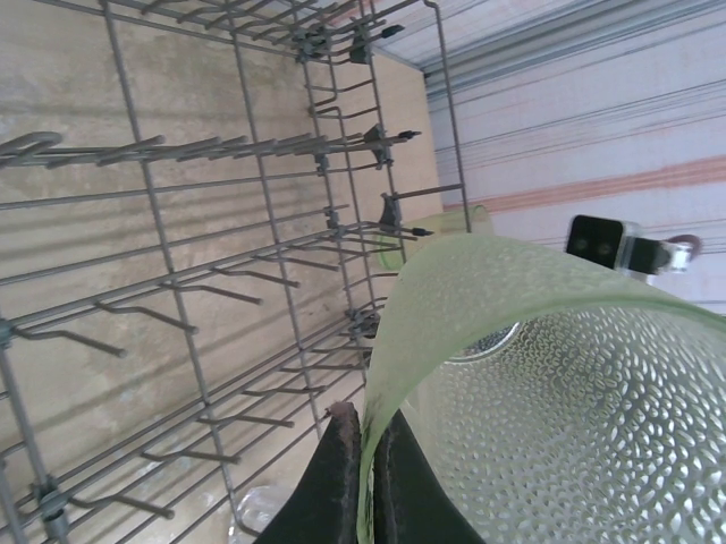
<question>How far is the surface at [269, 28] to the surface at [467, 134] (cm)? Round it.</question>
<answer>48 cm</answer>
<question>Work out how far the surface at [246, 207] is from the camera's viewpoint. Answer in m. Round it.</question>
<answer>0.42 m</answer>
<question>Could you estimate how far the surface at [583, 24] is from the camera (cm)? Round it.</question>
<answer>67 cm</answer>
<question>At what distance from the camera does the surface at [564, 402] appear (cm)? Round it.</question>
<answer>14 cm</answer>
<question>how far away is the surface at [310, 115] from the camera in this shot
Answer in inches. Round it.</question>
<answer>20 in</answer>
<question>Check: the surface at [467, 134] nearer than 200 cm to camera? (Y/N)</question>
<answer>Y</answer>
